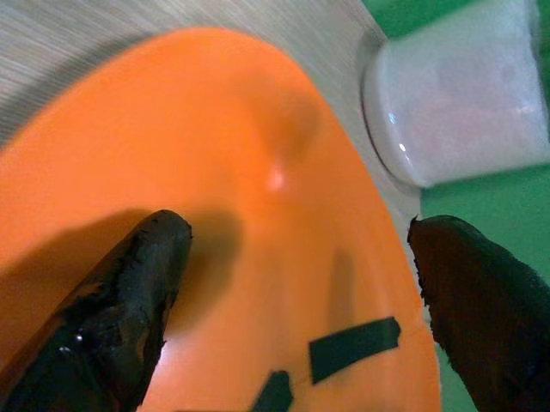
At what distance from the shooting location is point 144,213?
10.0 centimetres

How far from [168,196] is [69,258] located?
34 millimetres

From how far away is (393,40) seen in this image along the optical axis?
0.25 meters

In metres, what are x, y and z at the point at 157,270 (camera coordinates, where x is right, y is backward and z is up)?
(-0.025, -0.075, -0.015)

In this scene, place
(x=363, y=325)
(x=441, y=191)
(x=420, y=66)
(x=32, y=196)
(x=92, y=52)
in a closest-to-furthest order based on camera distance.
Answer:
(x=32, y=196)
(x=92, y=52)
(x=363, y=325)
(x=420, y=66)
(x=441, y=191)

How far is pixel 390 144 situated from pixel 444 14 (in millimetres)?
110

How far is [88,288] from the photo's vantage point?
63 mm

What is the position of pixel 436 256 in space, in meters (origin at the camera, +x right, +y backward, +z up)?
(0.040, -0.086, -0.013)

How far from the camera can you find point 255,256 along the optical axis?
0.13 meters

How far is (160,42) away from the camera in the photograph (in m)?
0.10

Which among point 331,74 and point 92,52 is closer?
point 92,52

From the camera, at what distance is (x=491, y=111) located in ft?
0.66

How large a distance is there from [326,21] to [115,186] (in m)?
0.17

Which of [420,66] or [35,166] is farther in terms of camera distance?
[420,66]

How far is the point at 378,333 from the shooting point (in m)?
0.19

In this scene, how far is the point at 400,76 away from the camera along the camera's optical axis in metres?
0.23

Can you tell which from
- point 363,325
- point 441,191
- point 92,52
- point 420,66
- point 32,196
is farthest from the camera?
point 441,191

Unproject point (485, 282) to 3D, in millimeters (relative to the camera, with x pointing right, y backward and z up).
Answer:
(42, -68, -16)

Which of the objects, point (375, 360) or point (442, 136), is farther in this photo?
point (442, 136)

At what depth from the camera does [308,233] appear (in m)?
0.16

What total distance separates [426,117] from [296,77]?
0.391 ft

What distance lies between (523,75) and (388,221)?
0.11 metres

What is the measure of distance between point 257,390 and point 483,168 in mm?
207
